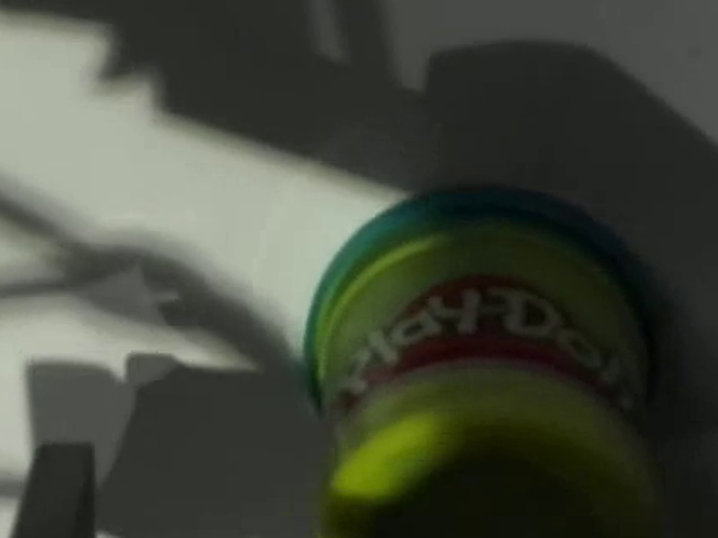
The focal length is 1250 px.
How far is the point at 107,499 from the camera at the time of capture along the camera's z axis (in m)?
0.211

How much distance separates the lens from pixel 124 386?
0.201m

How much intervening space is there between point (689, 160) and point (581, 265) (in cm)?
2.2

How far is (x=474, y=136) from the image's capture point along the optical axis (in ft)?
0.595

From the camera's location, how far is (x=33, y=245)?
0.632 ft

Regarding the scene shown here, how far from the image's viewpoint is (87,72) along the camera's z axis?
0.181 metres

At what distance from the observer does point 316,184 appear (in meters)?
0.186

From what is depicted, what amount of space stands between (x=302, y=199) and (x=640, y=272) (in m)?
0.050

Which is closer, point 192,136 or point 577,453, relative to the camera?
point 577,453

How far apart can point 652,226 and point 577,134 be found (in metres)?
0.017

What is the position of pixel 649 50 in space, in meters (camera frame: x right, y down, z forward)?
(0.038, -0.029, 0.175)

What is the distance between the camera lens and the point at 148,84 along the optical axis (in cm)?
18.1

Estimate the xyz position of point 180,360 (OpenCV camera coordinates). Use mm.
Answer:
(-29, 15, 199)

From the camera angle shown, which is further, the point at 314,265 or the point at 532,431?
the point at 314,265

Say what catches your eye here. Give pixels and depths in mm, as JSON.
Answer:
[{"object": "Play-Doh tub", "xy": [488, 440], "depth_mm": 138}]

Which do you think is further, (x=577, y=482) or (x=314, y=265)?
(x=314, y=265)

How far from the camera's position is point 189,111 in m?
0.182
